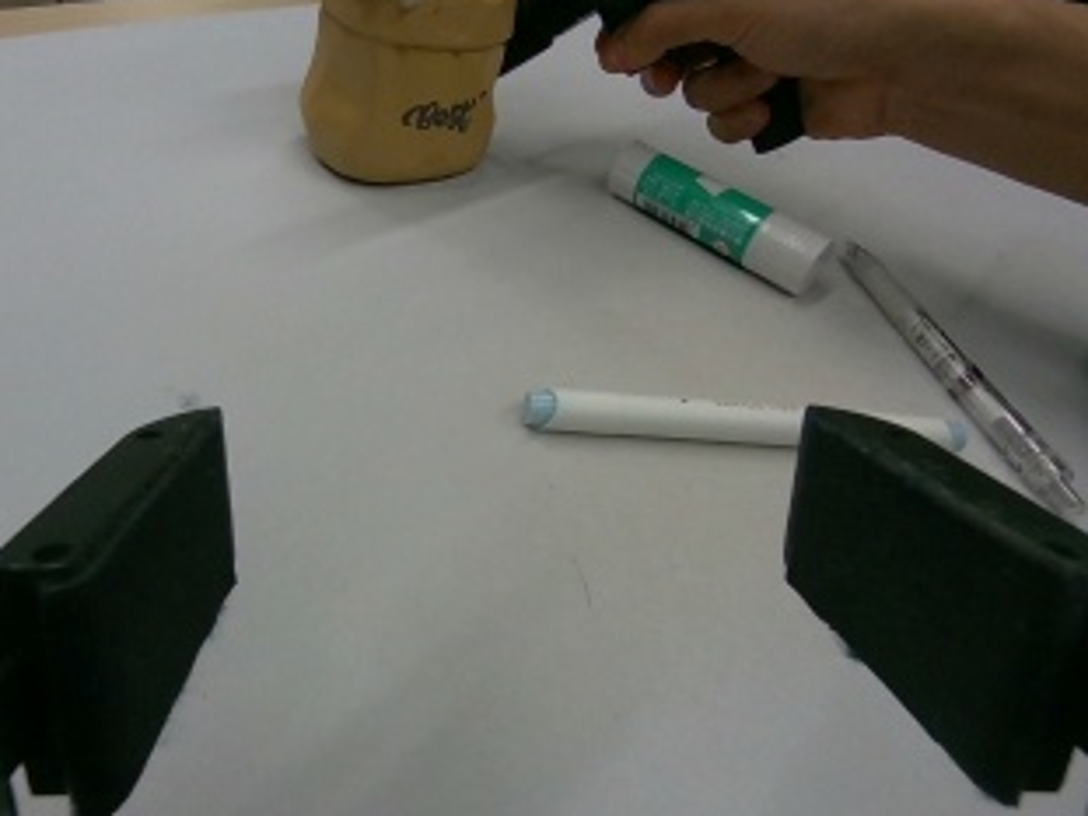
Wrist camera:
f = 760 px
The white marker at [571, 411] or the glue stick, which one's closer? Answer: The white marker
What is the length of the glue stick at its widest or tallest, whichever is longer? Answer: 9.4 cm
How far is the white pen at [1047, 474] from where the picture was taken? Answer: 24.1 cm
Tell me how far into the scene the tan cup sits, measured from the camera. Answer: 29.0 cm
Let's figure out how wide the glue stick is. Answer: 2.4 cm
